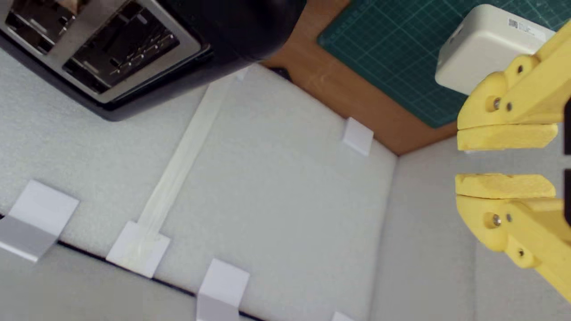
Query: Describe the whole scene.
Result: A black and silver appliance with slots in its top sits on a pale surface, with white tabs and strips of tape stuck around it. Beyond a brown strip, a white plastic object rests on a green mat marked with a grid. Yellow gripper jaws reach in from the right side.
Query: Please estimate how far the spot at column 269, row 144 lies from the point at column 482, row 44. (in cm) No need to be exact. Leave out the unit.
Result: 39
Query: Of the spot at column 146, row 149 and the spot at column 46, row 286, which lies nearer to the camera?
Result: spot at column 46, row 286
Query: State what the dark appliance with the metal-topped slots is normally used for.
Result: Toasting bread
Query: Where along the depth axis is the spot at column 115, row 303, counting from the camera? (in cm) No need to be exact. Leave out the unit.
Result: 43
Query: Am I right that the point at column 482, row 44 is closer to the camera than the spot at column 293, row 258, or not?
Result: yes
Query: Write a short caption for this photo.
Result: Yellow gripper above a taped work surface
